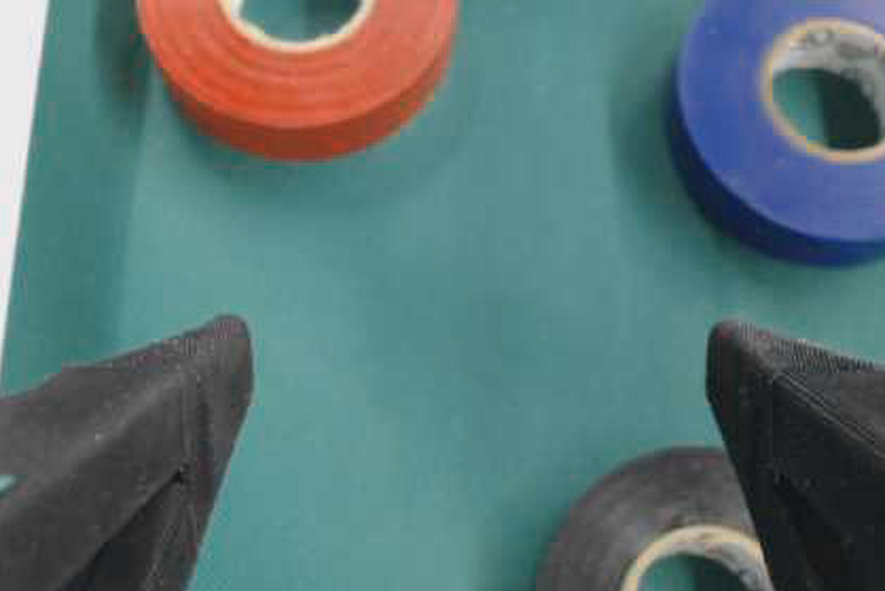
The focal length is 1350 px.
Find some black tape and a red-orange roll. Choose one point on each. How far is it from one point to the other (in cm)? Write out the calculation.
Black tape: pixel (676, 496), depth ≈ 27.8 cm
Red-orange roll: pixel (320, 98), depth ≈ 30.1 cm
Offset in the image plane ≈ 11.4 cm
Depth offset = 30.1 − 27.8 = 2.3 cm
Straight-line distance = √(offset in the image plane² + depth offset²) = √(11.4² + 2.3²) = 11.6 cm
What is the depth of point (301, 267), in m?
0.31
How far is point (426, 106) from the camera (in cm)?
32.4
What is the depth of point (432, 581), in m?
0.28
